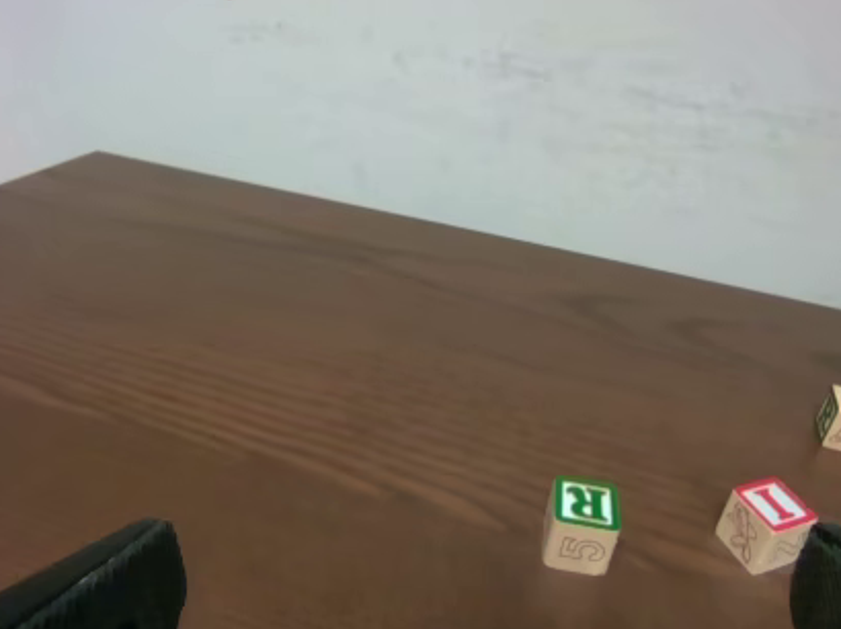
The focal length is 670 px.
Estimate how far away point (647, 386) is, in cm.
45.0
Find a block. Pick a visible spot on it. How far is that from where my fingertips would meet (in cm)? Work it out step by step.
Where the fingertips would meet: pixel (476, 555), depth ≈ 9.5 cm
Block: pixel (768, 521), depth ≈ 30.9 cm
Ahead = object depth - fingertip depth = 30.9 - 9.5 = 21.4 cm
Right of the fingertips ≈ 13.4 cm
Down from the fingertips ≈ 6.0 cm
Total distance = sqrt(ahead^2 + right^2 + down^2) = sqrt(21.4^2 + 13.4^2 + 6.0^2) = 26.0 cm
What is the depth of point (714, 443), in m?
0.41
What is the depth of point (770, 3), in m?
0.54
